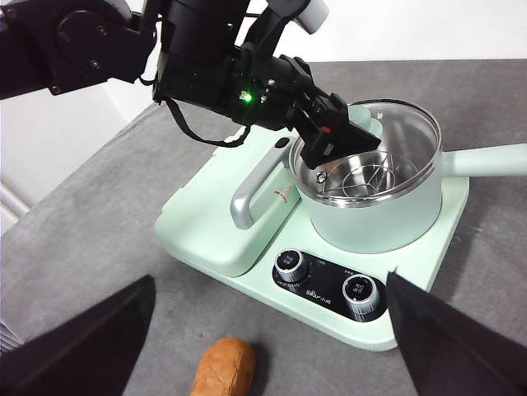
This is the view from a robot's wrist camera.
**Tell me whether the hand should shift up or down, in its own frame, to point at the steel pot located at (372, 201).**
down

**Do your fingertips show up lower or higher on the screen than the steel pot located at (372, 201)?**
lower

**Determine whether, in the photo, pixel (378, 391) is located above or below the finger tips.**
below

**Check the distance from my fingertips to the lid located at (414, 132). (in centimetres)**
32.7 cm

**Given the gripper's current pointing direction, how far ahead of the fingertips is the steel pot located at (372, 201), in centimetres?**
21.4 cm

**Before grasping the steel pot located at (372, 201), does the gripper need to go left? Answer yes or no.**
no

